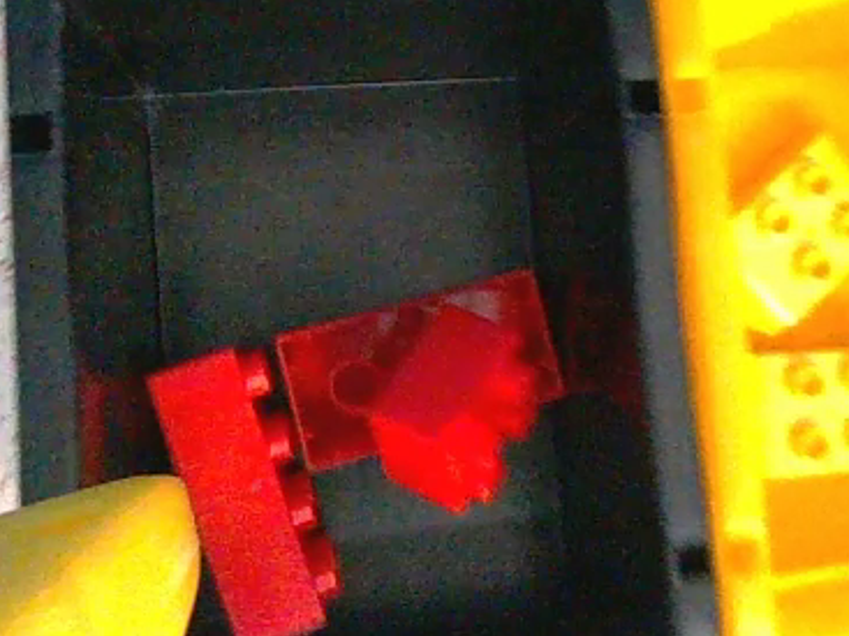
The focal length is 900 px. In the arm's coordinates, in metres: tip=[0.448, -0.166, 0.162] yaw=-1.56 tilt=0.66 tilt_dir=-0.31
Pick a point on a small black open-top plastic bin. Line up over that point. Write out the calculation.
Small black open-top plastic bin: at (38, 248)
Going straight down, the gripper lands at: (417, 436)
Error right in the picture ≈ -0.068 m
Error up in the picture ≈ 0.035 m
Picture right, in the arm's axes = (cos(yaw), sin(yaw)) = (cos(-1.56), sin(-1.56)) = (0.011, -1.000)
Picture up, in the arm's axes = (-sin(yaw), cos(yaw)) = (1.000, 0.011)
Move = error right × picture right + error up × picture up = -0.068 × (0.011, -1.000) + 0.035 × (1.000, 0.011) = (0.034, 0.068) m
New position = tip + move = (0.448, -0.166) + (0.034, 0.068) = (0.482, -0.098) m
Length of the move = √(0.034² + 0.068²) = 0.076 m
Already lined up (within 0.02 m)? 0.076 ≥ 0.02, so no
